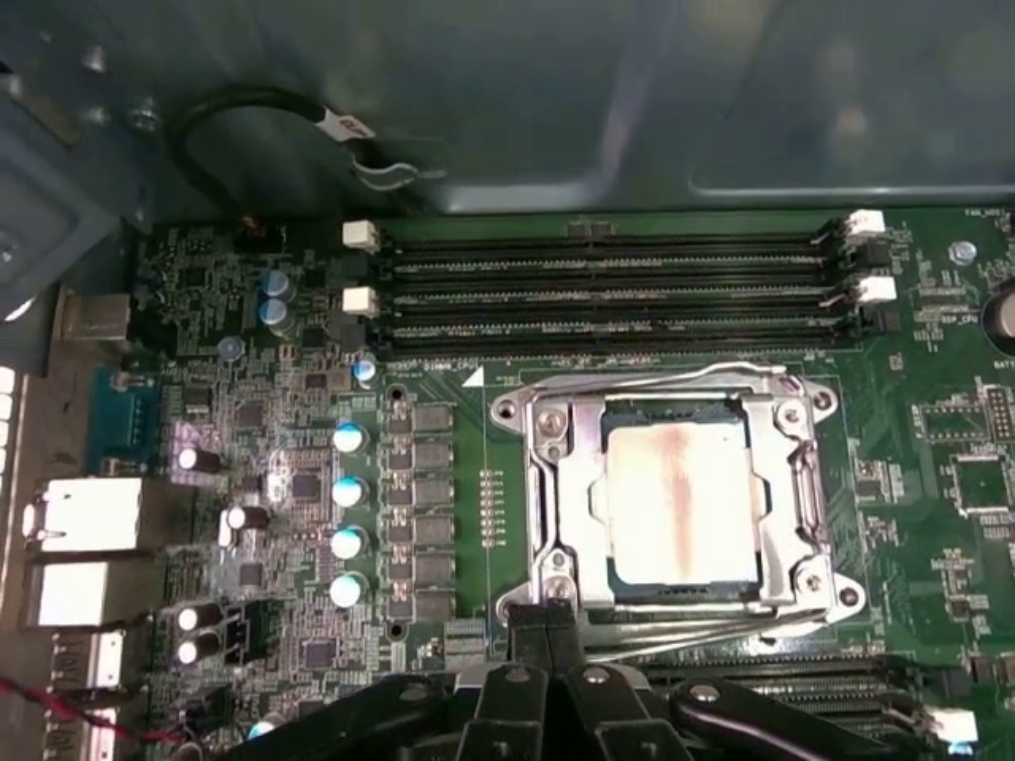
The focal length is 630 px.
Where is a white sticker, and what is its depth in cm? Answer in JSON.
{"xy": [343, 127], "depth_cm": 15.7}
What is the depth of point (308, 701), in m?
0.168
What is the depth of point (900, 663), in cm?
16.7
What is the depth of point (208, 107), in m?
0.139
